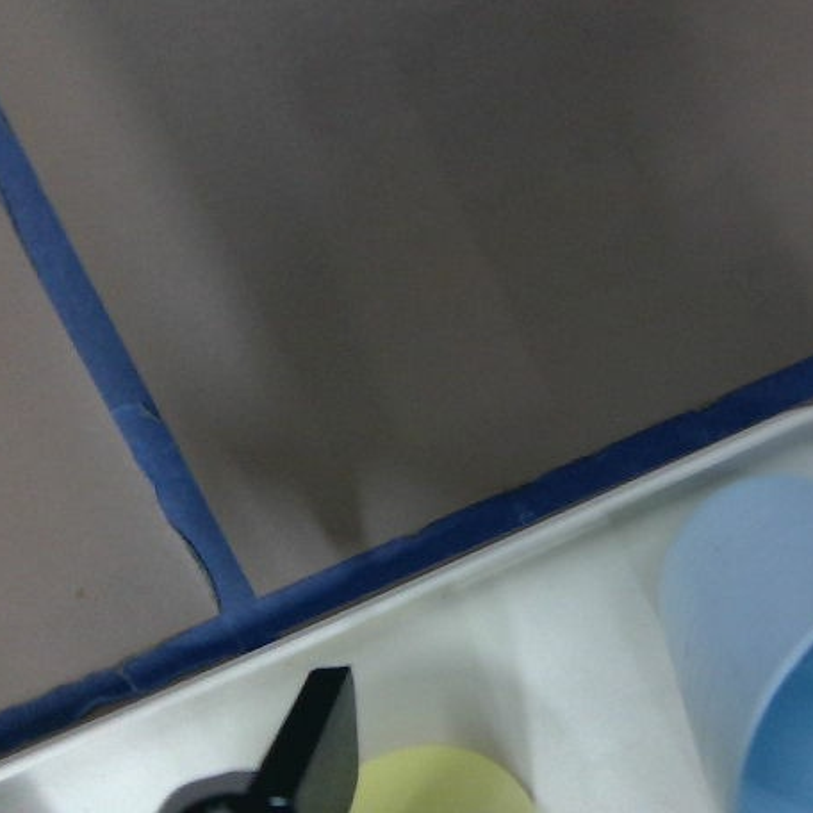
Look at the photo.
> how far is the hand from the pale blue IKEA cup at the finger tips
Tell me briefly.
Close to 4.4 centimeters.
